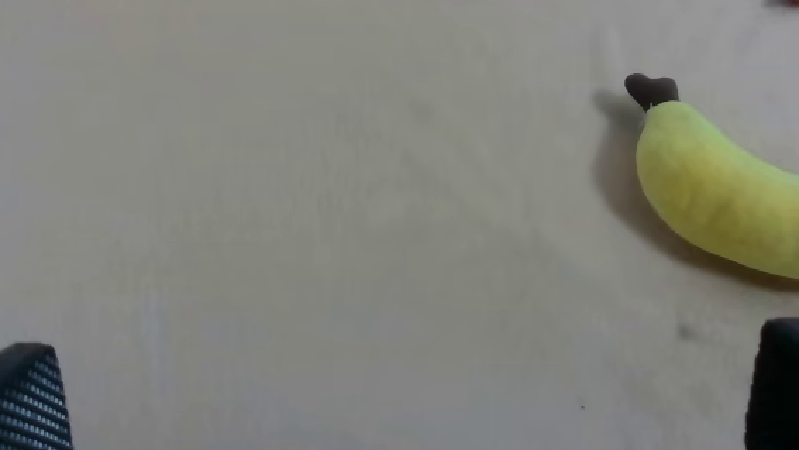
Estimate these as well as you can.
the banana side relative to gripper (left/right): right
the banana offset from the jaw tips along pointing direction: 0.259 m
